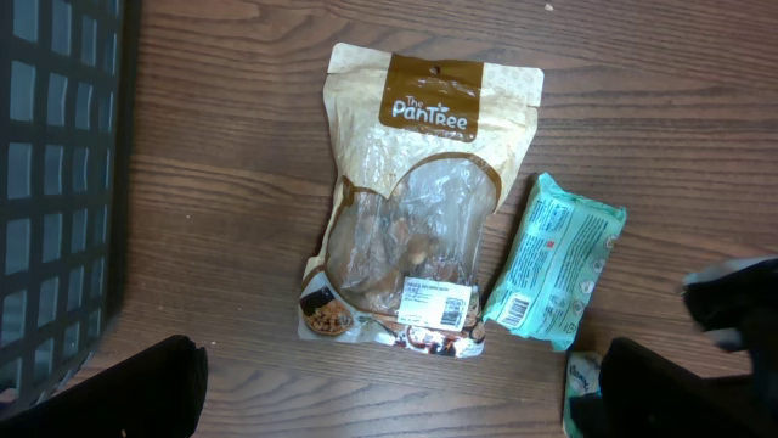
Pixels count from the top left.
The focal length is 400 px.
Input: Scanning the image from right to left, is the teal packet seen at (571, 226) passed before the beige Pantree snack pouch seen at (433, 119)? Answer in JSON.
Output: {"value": "yes"}
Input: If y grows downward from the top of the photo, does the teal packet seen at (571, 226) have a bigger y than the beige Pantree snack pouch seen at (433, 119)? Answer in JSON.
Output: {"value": "yes"}
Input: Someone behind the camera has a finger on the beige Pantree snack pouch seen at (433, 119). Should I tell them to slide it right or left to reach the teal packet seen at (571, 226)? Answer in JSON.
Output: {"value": "right"}
